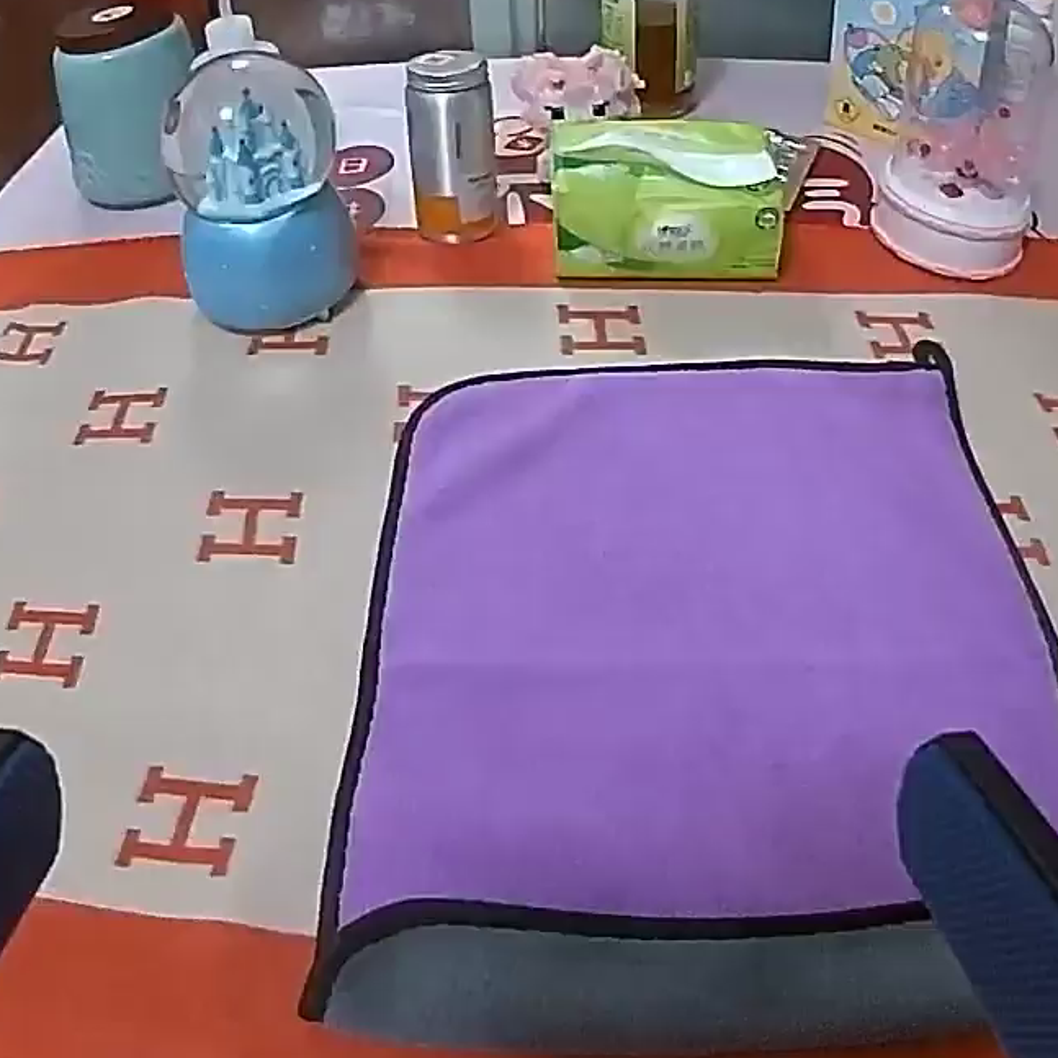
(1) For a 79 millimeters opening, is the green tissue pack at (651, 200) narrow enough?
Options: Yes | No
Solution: No
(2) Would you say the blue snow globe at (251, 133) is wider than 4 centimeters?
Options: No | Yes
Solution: Yes
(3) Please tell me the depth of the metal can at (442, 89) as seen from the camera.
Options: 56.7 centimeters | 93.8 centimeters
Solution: 56.7 centimeters
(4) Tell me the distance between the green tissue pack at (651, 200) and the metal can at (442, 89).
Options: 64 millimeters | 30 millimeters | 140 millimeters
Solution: 140 millimeters
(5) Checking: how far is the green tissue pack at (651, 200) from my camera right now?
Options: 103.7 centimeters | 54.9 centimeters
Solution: 54.9 centimeters
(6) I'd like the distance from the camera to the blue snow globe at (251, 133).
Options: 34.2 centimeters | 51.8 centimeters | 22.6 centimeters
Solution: 51.8 centimeters
